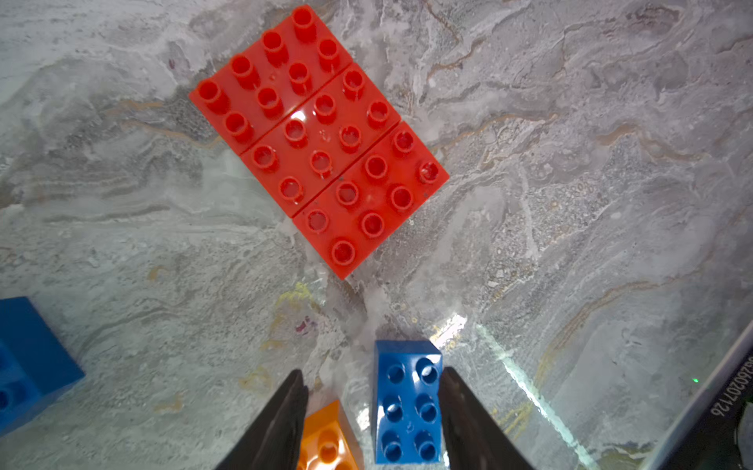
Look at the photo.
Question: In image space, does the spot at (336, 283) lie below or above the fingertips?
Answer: Above

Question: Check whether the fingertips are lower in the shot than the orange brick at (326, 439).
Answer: No

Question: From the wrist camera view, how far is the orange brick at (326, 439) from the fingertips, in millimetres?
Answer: About 55 mm

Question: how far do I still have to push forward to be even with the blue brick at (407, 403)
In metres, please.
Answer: About 0.017 m

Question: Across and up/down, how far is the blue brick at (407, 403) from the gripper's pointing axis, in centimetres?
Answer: 1.6 cm to the right; 4.0 cm down

